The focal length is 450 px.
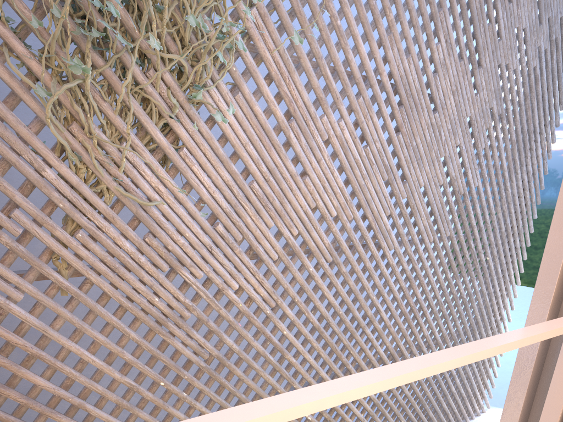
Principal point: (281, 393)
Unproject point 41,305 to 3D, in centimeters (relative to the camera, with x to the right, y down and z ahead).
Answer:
(-80, -29, 151)

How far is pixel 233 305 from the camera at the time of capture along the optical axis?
205 centimetres

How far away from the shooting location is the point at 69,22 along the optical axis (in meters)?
1.19

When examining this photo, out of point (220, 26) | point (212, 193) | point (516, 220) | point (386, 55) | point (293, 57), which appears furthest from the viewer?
point (516, 220)

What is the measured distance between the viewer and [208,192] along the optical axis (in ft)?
5.71

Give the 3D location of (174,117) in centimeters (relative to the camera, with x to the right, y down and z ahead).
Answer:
(-37, -94, 155)

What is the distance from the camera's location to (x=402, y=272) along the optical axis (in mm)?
2869

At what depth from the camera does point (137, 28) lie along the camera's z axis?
1388 millimetres

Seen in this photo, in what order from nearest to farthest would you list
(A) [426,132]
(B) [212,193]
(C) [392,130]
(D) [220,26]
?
(D) [220,26], (B) [212,193], (C) [392,130], (A) [426,132]

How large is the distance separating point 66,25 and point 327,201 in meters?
1.21

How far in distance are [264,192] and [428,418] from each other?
102 inches

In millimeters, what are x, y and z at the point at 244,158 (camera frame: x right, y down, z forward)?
(-144, -923, 1782)

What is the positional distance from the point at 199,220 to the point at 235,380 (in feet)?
7.12

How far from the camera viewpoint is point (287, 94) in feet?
5.95

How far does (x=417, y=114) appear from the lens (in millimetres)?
2374

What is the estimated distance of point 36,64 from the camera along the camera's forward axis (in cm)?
125

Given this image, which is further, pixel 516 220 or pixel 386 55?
pixel 516 220

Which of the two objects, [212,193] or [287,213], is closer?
[212,193]

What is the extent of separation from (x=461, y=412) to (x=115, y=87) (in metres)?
3.77

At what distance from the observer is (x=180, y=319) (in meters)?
1.82

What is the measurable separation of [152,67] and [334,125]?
885 millimetres

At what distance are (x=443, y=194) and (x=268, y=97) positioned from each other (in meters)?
1.57
